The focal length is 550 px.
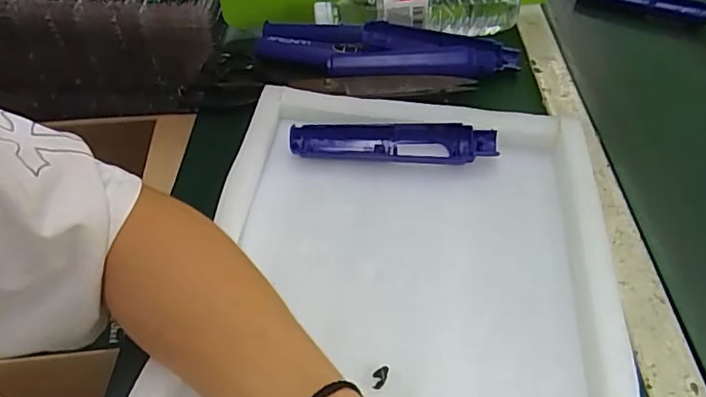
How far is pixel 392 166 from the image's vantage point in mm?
464

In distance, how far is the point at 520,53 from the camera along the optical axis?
0.608 m

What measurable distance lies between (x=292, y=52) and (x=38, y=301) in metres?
0.369

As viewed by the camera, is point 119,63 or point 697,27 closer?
point 697,27

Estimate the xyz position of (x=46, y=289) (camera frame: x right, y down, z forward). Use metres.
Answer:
(-0.180, 0.053, 0.320)

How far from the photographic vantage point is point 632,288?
412mm

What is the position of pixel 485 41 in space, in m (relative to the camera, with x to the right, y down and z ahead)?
(0.145, -0.171, 0.597)

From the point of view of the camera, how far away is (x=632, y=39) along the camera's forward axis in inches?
26.08

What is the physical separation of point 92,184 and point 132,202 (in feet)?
0.081

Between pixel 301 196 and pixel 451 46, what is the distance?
25.3 centimetres

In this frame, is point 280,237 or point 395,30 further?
point 395,30

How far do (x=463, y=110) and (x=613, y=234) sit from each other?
0.161 m

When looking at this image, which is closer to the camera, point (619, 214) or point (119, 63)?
point (619, 214)

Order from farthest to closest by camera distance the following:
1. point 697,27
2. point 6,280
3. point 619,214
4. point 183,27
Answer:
point 183,27, point 697,27, point 619,214, point 6,280

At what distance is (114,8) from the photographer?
869mm

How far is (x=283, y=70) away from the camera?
22.93 inches

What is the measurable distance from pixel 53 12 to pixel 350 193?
2.251 ft

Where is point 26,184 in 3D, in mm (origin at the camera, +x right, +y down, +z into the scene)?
(-170, -7, 284)

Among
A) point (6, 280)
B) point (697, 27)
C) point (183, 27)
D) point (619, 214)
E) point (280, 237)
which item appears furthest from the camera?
point (183, 27)

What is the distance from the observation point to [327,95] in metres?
0.495

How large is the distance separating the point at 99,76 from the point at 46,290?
2.307 feet

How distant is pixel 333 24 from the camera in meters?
0.610

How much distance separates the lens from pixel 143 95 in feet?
3.056
